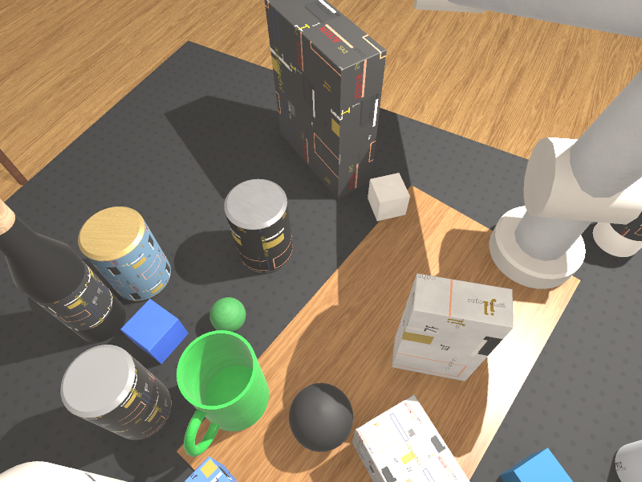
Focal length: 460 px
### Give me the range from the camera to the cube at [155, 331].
51.5cm.

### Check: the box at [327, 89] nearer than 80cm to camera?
Yes.

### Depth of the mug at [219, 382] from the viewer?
52.2cm.

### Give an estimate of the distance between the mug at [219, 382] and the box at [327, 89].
36.0cm.

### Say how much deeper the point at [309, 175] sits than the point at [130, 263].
18.1cm.

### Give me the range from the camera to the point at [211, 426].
47.2cm.

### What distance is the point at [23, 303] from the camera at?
58.7cm.

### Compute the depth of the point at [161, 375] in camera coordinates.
53.4cm.

